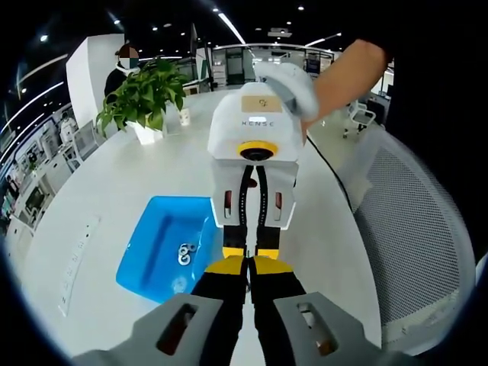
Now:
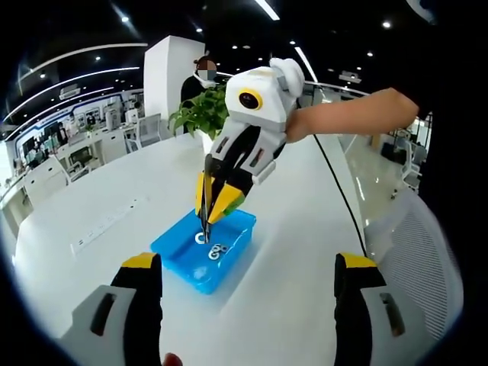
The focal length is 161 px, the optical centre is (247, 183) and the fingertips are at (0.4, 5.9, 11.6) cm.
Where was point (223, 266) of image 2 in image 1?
[198, 268]
